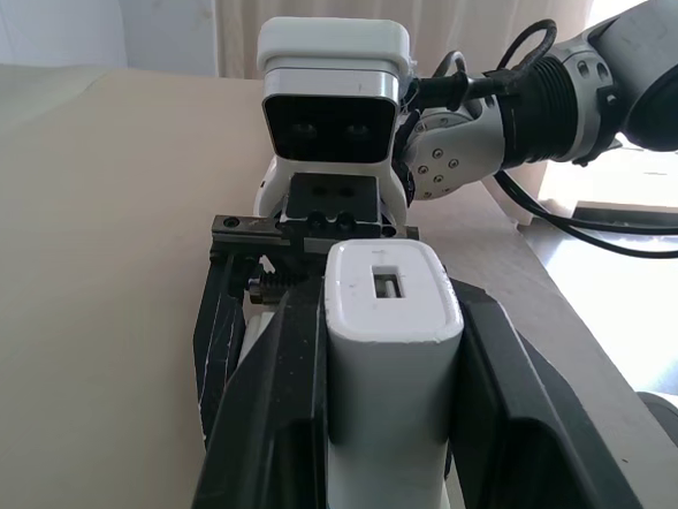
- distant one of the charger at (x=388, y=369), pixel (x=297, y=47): Pixel (x=297, y=47).
